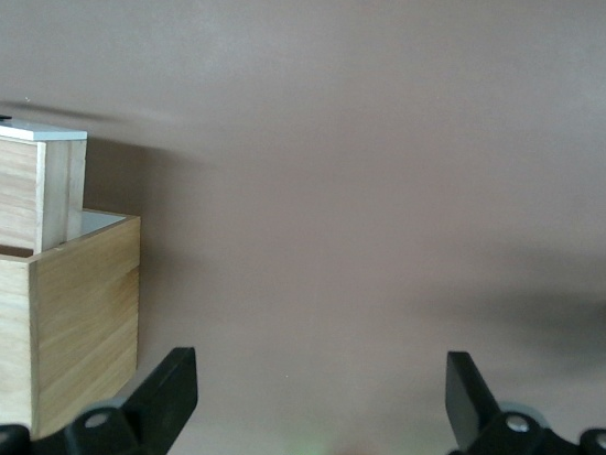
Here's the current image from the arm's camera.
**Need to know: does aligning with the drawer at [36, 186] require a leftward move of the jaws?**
yep

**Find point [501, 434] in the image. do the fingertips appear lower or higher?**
higher

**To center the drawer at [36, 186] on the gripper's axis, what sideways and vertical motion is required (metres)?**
0.304 to the left / 0.047 up

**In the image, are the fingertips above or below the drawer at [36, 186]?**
below

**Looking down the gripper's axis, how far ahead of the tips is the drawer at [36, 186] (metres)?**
0.270

